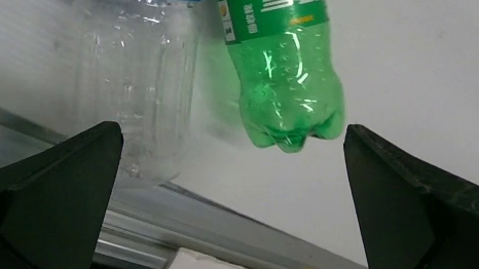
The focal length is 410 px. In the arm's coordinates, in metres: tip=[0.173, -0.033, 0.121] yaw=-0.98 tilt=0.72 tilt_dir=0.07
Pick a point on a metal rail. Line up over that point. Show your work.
Metal rail: at (232, 222)
Spot straight below the gripper: (169, 72)
Gap right in the image ≈ 0.043 m
Gap up in the image ≈ -0.122 m
Image right, in the arm's axes = (cos(yaw), sin(yaw)) = (cos(-0.98), sin(-0.98)) = (0.557, -0.830)
Image up, in the arm's axes = (-sin(yaw), cos(yaw)) = (0.830, 0.557)
Move = gap right × image right + gap up × image up = 0.043 × (0.557, -0.830) + (-0.122) × (0.830, 0.557) = (-0.077, -0.104) m
Target = tip + move = (0.173, -0.033) + (-0.077, -0.104) = (0.096, -0.137) m
Length of the move = √((-0.077)² + (-0.104)²) = 0.129 m
Lined up to begin with (within 0.02 m)? 0.129 ≥ 0.02, so no
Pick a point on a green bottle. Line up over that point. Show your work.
Green bottle: at (279, 32)
Spot straight below the gripper: (169, 72)
Gap right in the image ≈ 0.050 m
Gap up in the image ≈ 0.026 m
Image right, in the arm's axes = (cos(yaw), sin(yaw)) = (cos(-0.98), sin(-0.98)) = (0.557, -0.830)
Image up, in the arm's axes = (-sin(yaw), cos(yaw)) = (0.830, 0.557)
Move = gap right × image right + gap up × image up = 0.050 × (0.557, -0.830) + 0.026 × (0.830, 0.557) = (0.049, -0.027) m
Target = tip + move = (0.173, -0.033) + (0.049, -0.027) = (0.222, -0.060) m
Length of the move = √(0.049² + (-0.027)²) = 0.056 m
Lined up to begin with (within 0.02 m)? 0.056 ≥ 0.02, so no
